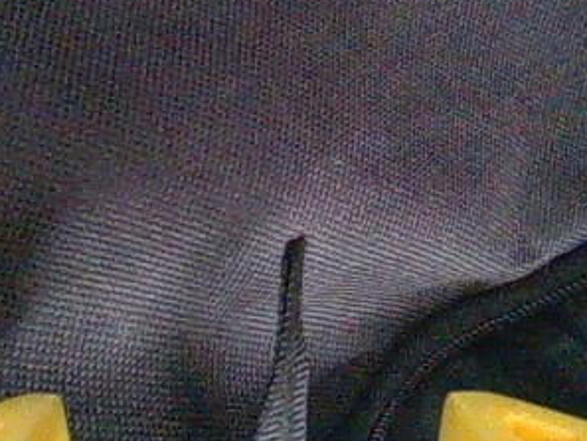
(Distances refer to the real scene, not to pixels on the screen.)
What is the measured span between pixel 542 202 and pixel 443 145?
2.3 cm

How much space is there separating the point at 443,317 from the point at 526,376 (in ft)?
0.06

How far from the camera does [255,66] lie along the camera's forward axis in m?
0.12

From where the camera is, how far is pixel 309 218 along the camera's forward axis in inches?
4.91

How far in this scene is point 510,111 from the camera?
0.14 meters

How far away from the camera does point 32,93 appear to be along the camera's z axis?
101 millimetres

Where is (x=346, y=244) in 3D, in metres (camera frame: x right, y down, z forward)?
(0.008, 0.004, 0.128)

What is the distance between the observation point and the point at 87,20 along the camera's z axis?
102 millimetres

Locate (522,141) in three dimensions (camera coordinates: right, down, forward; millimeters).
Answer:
(41, -14, 142)

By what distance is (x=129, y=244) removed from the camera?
10.9 cm

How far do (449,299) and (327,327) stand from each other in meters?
0.02

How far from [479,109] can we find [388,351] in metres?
0.04

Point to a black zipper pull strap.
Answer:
(287,402)

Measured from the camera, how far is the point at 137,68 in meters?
0.11

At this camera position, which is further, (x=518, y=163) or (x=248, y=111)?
(x=518, y=163)

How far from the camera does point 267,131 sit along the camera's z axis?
0.12m

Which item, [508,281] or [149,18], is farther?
[508,281]
